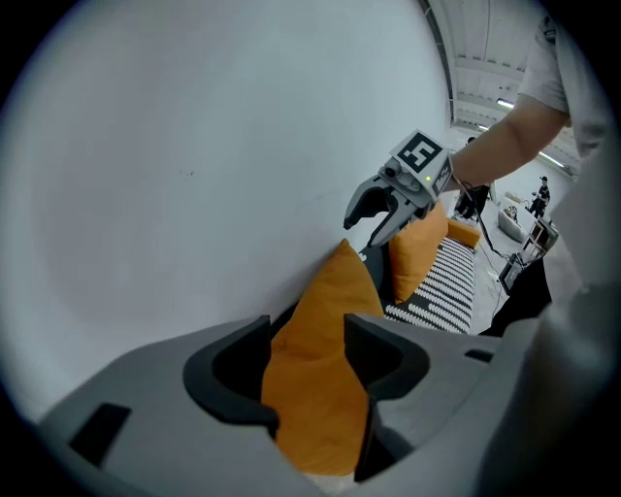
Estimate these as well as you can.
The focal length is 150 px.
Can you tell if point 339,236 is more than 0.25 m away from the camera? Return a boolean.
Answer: true
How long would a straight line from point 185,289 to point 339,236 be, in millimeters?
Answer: 398 mm
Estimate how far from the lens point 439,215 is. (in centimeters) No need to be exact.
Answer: 83 cm
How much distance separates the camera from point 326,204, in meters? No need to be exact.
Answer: 0.34 m
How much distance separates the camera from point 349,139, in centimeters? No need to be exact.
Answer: 30 cm
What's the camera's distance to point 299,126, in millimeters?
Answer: 210 mm
